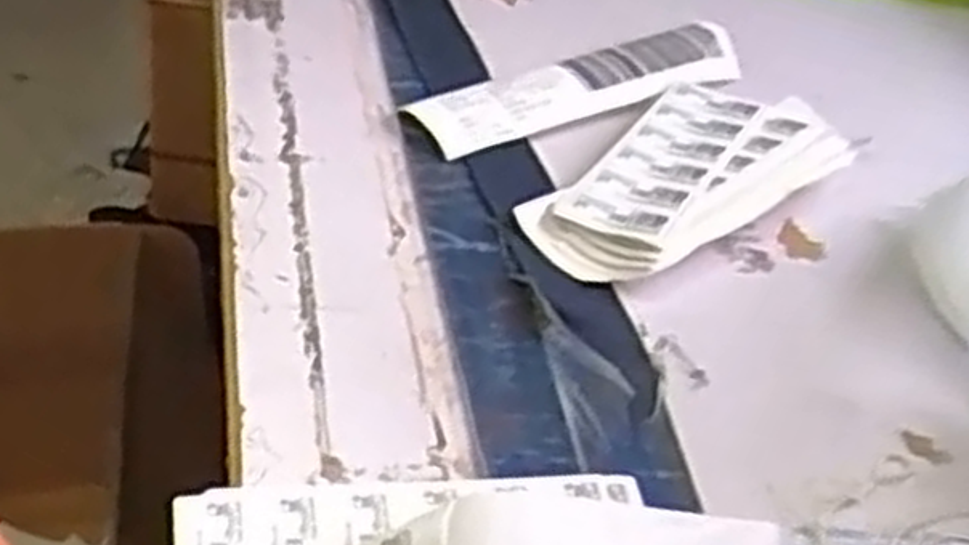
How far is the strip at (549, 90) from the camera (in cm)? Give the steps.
Opposite edges: (428, 133), (731, 45)
True span ≈ 16.7 cm
Span in pixels = sqrt((731 - 428)^2 + (133 - 45)^2) = 316 px
Focal length ≈ 1240 px
Depth = focal length * true span / span in pixels = 1240 * 16.7 / 316 = 65.5 cm
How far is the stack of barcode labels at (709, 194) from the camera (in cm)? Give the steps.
Opposite edges: (541, 254), (803, 101)
True span ≈ 14.6 cm
Span in pixels = sqrt((803 - 541)^2 + (254 - 101)^2) = 303 px
Depth = focal length * true span / span in pixels = 1240 * 14.6 / 303 = 59.7 cm
